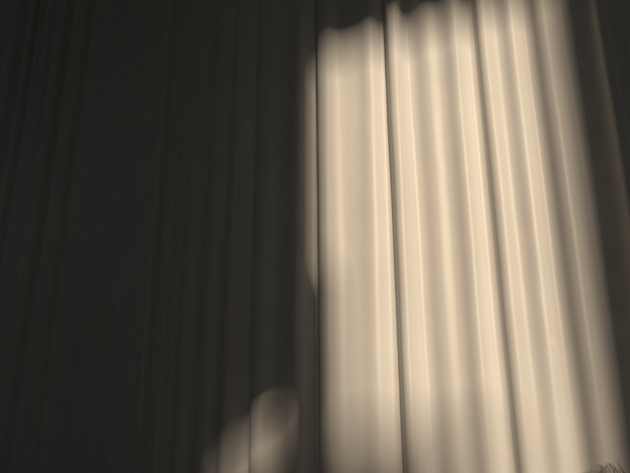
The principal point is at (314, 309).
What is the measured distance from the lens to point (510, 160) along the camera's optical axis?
357 centimetres

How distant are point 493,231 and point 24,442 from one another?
424 cm

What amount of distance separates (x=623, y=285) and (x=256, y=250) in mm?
2481

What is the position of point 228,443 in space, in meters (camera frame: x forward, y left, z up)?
(3.90, 0.62, -0.96)

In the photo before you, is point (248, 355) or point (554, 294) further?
point (248, 355)

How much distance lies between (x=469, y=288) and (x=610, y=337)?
33.6 inches

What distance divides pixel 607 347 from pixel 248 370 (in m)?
2.41

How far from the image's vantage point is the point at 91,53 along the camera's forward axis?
5.56 metres

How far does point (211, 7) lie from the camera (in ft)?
16.4

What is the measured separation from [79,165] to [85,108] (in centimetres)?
63

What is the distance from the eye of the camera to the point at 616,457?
117 inches

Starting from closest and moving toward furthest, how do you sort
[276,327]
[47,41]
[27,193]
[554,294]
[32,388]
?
[554,294]
[276,327]
[32,388]
[27,193]
[47,41]

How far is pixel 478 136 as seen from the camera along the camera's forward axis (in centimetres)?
375

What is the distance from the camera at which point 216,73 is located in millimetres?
4735

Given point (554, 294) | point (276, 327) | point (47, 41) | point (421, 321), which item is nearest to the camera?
point (554, 294)

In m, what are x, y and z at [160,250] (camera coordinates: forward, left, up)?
(4.60, 1.32, 0.50)

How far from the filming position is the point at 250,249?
4.32m

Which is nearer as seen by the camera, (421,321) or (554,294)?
(554,294)

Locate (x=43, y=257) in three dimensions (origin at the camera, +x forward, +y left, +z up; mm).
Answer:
(5234, 2629, 508)

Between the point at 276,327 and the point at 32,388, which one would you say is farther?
the point at 32,388

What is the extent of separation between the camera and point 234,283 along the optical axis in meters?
4.18

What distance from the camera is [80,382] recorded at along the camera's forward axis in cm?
463

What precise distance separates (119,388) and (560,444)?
130 inches
